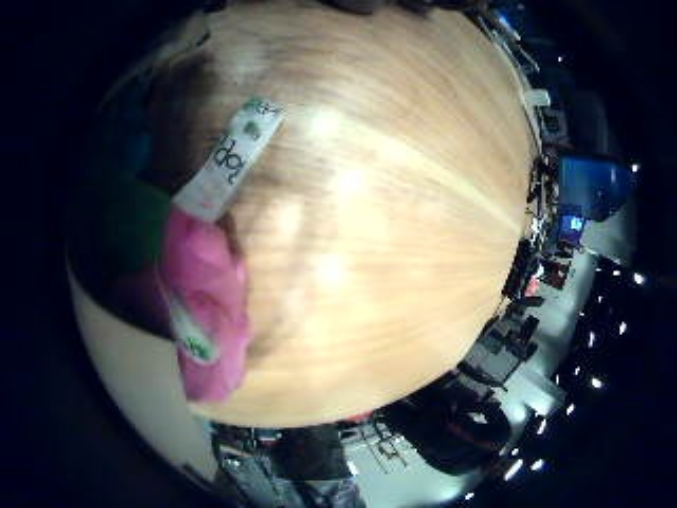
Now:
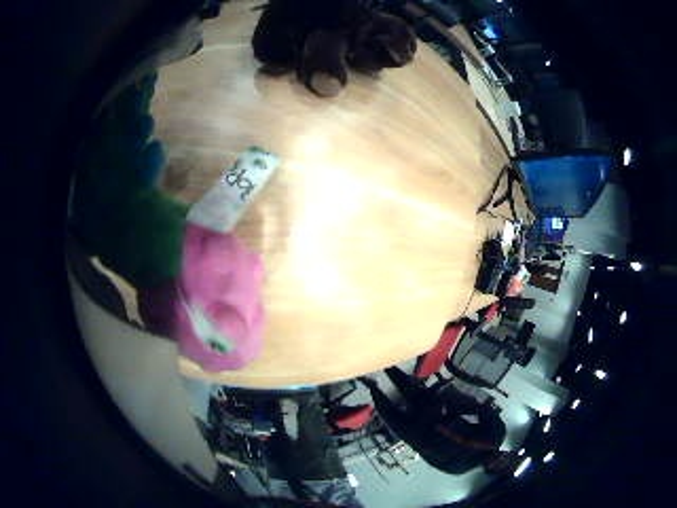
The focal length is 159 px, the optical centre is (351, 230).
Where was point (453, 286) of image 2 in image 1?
[493, 300]
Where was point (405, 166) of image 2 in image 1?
[479, 140]
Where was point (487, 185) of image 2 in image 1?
[525, 177]
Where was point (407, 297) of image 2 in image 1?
[452, 326]
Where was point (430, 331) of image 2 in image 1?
[461, 349]
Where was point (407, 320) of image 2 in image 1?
[444, 348]
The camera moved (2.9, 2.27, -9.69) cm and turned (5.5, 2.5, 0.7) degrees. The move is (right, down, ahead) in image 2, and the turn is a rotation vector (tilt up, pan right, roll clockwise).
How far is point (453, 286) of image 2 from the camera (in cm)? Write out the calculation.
In image 1: (493, 300)
Lens distortion: too large to triangulate
Depth by eye ≈ 31.8 cm
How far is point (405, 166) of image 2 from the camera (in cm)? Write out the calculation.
In image 1: (479, 140)
Lens distortion: too large to triangulate
Depth by eye ≈ 21.0 cm
